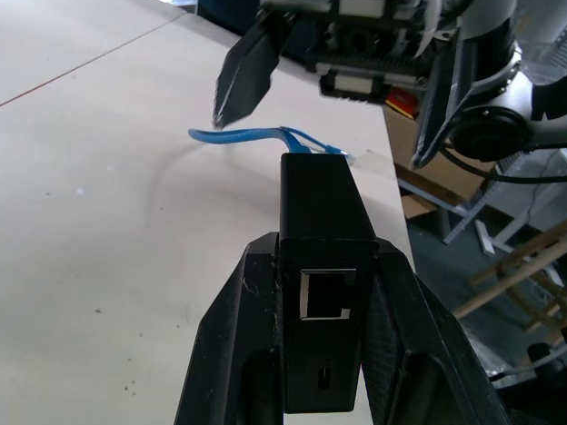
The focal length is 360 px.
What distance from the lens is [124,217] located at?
252 mm

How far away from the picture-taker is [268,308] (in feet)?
0.208

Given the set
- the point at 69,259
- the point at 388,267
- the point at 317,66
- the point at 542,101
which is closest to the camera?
the point at 388,267

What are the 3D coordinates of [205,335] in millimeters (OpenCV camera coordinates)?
(-14, 22, 64)

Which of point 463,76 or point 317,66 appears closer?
point 463,76

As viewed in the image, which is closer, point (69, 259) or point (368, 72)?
point (368, 72)

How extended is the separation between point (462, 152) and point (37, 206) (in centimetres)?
34.2

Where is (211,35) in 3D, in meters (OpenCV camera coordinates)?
(-0.121, -0.298, 0.600)

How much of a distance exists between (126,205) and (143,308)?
87 mm

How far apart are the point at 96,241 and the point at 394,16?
21.0 cm

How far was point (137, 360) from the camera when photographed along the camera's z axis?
0.185 m

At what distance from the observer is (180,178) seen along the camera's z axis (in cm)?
30.4

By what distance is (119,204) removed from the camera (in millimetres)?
259

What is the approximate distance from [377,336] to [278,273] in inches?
0.92

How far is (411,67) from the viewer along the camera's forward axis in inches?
5.73

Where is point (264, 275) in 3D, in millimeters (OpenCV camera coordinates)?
(-4, 12, 70)

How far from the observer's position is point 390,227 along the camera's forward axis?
346mm

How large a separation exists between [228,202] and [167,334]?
12.8 centimetres

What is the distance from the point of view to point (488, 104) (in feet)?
0.958

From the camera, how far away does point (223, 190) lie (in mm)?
312

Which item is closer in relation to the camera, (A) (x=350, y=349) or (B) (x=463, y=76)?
(A) (x=350, y=349)

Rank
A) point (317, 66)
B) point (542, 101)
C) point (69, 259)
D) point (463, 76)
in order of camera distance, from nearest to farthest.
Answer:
1. point (463, 76)
2. point (317, 66)
3. point (69, 259)
4. point (542, 101)

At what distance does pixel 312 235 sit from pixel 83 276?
0.185 m
